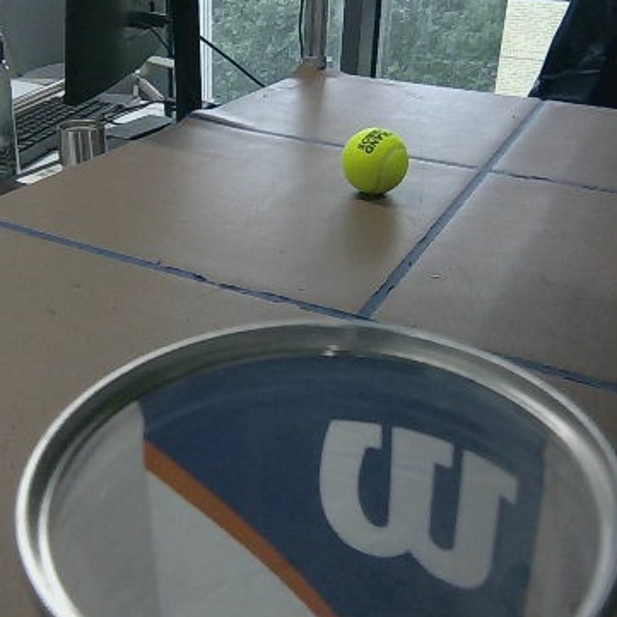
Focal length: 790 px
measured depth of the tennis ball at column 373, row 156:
78 cm.
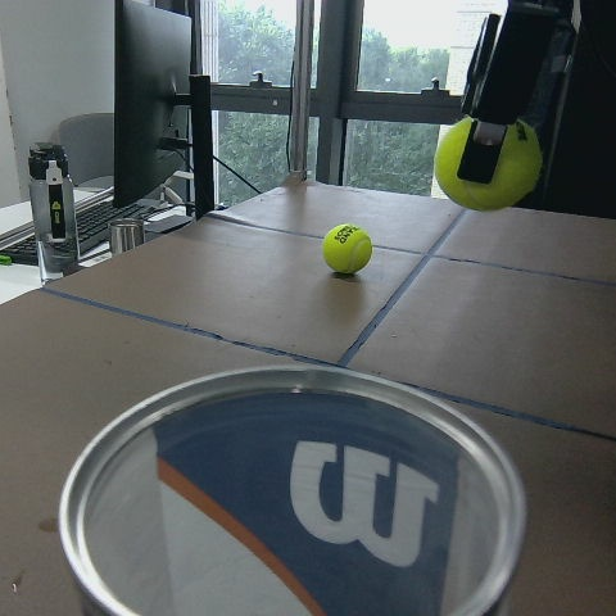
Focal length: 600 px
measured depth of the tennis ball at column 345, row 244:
78 cm.
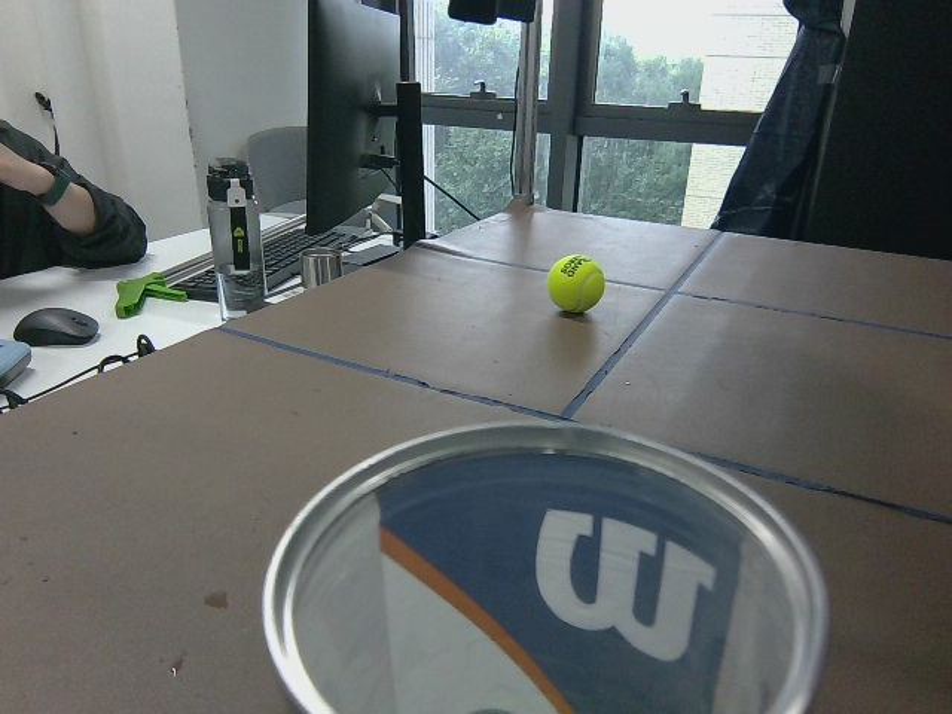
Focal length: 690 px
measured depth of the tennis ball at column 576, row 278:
78 cm.
